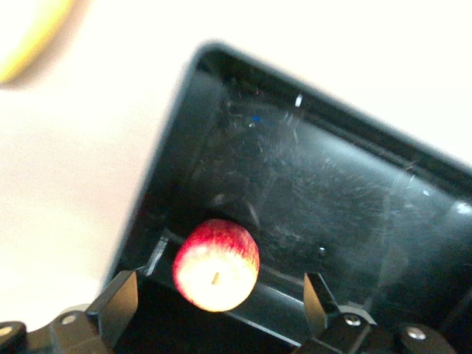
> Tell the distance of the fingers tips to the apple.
5.8 centimeters
